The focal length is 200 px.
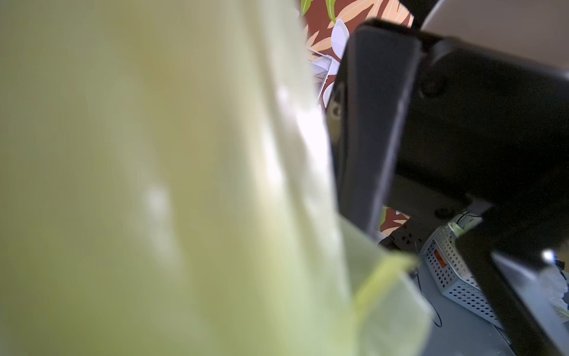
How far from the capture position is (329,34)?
58.0cm

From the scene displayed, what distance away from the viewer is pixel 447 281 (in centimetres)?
62.5

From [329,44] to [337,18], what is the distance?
0.063 metres

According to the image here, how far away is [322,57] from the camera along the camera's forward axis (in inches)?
23.72

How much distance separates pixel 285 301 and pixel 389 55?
0.067 metres

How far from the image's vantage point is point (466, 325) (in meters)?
0.562

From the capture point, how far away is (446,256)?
66.1cm

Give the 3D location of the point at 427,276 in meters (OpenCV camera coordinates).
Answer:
(0.492, 0.321, 0.679)

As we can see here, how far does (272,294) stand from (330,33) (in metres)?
0.691

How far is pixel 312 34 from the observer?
0.587 m

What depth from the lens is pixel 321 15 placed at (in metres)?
0.567

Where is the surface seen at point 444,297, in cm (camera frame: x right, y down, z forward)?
(51.1, 35.8, 62.8)

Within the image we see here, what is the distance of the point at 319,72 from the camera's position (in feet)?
1.999

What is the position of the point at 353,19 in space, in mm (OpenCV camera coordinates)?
(196, -412, 559)

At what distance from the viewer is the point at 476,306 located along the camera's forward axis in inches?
24.04
